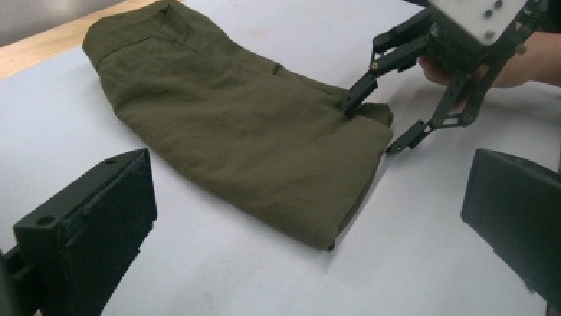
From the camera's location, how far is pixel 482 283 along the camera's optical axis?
8.38 inches

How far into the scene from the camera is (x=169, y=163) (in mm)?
245

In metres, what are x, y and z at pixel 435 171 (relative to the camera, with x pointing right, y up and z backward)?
(0.136, -0.012, -0.276)

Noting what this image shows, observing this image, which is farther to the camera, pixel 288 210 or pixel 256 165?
pixel 256 165

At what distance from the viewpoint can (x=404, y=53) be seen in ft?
0.876

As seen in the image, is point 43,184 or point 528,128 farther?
point 528,128

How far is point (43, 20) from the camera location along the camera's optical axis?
164.5 centimetres

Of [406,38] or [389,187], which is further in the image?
[406,38]

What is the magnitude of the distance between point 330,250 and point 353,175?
0.057 m

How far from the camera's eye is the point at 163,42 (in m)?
0.287

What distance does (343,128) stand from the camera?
269 mm

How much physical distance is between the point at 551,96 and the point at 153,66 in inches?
17.04

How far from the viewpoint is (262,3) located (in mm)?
470

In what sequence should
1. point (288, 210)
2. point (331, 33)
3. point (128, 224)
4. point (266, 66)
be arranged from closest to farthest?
point (128, 224)
point (288, 210)
point (266, 66)
point (331, 33)

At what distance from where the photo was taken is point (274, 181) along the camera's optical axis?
0.222m

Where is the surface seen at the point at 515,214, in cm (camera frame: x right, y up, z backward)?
(5.7, -1.4, -7.7)

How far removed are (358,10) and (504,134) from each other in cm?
27.8

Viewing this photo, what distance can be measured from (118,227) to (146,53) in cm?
24.6

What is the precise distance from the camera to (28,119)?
27.7 centimetres

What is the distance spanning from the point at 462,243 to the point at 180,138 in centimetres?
22.8

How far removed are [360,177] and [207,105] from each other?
0.474 feet

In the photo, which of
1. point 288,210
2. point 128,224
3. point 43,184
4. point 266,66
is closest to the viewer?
point 128,224

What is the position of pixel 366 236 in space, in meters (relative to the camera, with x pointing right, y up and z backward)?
(0.062, -0.057, -0.229)
